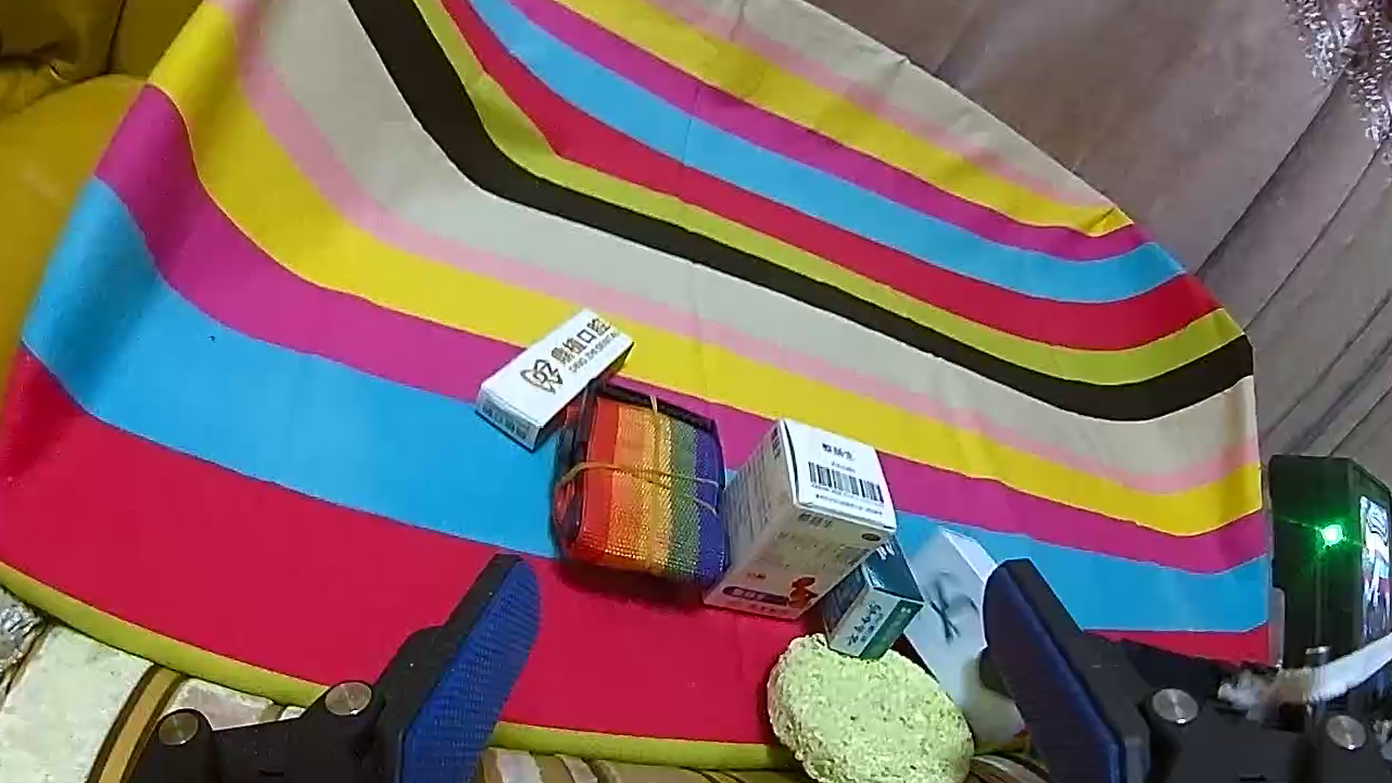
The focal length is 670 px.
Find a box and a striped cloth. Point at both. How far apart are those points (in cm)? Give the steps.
Box: pixel (810, 504), depth: about 20.1 cm
Striped cloth: pixel (447, 117), depth: about 34.1 cm
Gap across the image: about 27.4 cm
Depth gap = 34.1 - 20.1 = 14.0 cm
Total distance = sqrt(gap across the image^2 + depth gap^2) = sqrt(27.4^2 + 14.0^2) = 30.8 cm
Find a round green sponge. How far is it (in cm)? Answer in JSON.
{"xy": [870, 730], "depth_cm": 19.4}
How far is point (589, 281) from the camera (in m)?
0.349
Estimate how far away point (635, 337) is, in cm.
33.5
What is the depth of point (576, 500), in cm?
20.9
